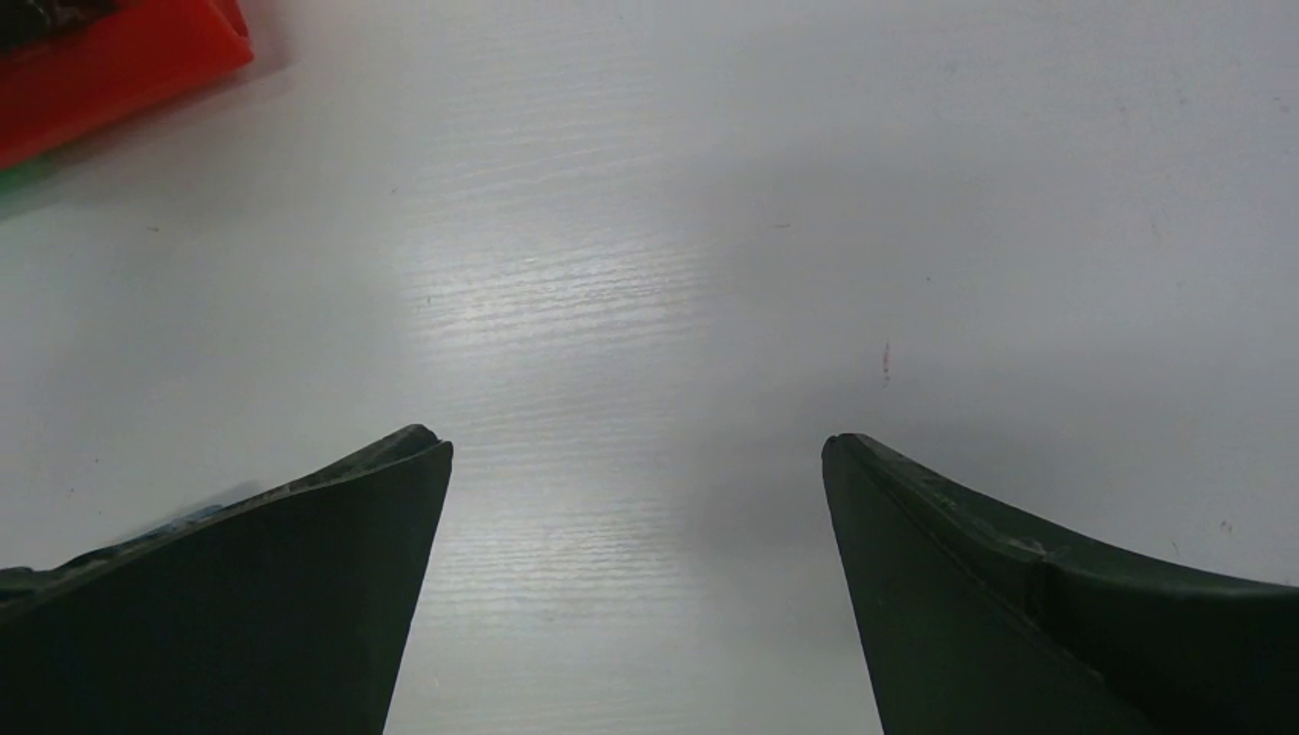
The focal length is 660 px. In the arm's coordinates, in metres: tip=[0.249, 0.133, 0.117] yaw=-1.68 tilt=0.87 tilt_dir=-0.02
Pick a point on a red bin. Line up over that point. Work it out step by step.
Red bin: at (107, 63)
Where the gripper would land: (667, 409)
Gap right in the picture ≈ -0.205 m
Gap up in the picture ≈ 0.129 m
Picture right, in the arm's axes = (cos(yaw), sin(yaw)) = (cos(-1.68), sin(-1.68)) = (-0.109, -0.994)
Picture up, in the arm's axes = (-sin(yaw), cos(yaw)) = (0.994, -0.109)
Move = gap right × picture right + gap up × picture up = -0.205 × (-0.109, -0.994) + 0.129 × (0.994, -0.109) = (0.151, 0.190) m
Goal = tip + move = (0.249, 0.133) + (0.151, 0.190) = (0.400, 0.323) m
Distance to move = √(0.151² + 0.190²) = 0.243 m
Lined up already (within 0.02 m)? 0.243 ≥ 0.02, so no
